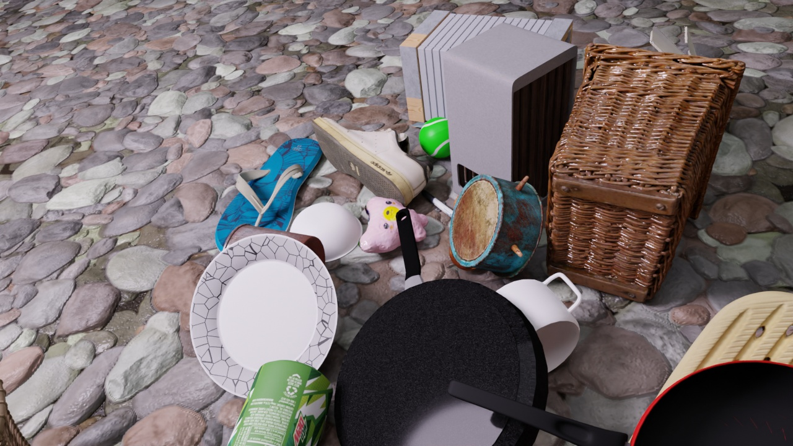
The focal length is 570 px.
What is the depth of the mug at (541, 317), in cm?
60.3
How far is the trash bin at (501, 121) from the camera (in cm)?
76.5
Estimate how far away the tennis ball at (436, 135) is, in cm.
91.5
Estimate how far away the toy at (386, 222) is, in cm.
78.5
